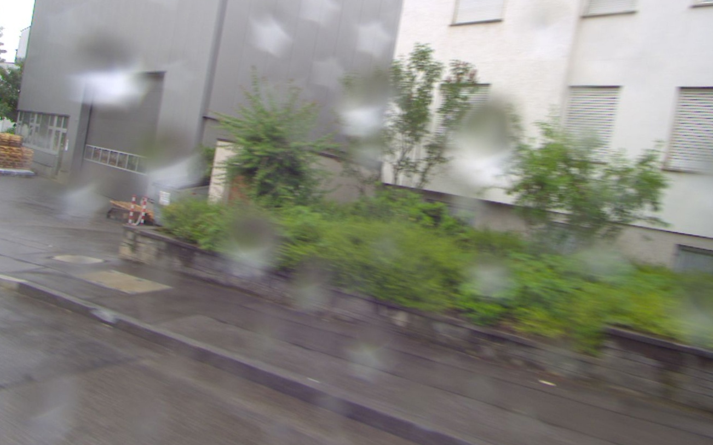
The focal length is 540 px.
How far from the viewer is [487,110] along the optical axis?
11.8 meters

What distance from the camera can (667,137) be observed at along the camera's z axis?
964 cm

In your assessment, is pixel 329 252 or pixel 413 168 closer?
pixel 329 252

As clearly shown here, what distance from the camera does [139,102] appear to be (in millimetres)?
21379

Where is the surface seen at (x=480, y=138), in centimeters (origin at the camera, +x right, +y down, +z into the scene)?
(270, -179, 1192)

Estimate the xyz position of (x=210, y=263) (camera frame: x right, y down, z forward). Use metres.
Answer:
(-2.04, 0.54, 7.46)

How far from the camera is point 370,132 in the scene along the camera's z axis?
430 inches

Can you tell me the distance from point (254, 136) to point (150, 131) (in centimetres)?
1286

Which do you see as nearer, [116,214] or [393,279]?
[393,279]

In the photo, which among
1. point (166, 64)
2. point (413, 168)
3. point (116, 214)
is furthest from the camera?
point (166, 64)

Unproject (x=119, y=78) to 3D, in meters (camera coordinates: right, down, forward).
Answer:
(-10.24, -5.98, 22.61)

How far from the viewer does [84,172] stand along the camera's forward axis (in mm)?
24593

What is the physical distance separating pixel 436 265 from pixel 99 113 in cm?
2223

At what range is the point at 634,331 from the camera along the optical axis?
5.25m

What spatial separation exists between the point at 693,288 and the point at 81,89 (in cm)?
2554

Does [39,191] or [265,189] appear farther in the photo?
[39,191]

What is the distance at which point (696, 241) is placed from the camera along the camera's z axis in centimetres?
928

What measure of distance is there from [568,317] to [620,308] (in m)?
0.52

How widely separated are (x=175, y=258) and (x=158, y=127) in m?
12.5

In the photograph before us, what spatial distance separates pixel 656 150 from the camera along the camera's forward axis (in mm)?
9736

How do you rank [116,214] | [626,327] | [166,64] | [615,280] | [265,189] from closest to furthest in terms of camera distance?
[626,327], [615,280], [265,189], [116,214], [166,64]

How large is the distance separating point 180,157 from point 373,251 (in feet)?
42.1

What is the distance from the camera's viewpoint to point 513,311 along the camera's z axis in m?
5.76
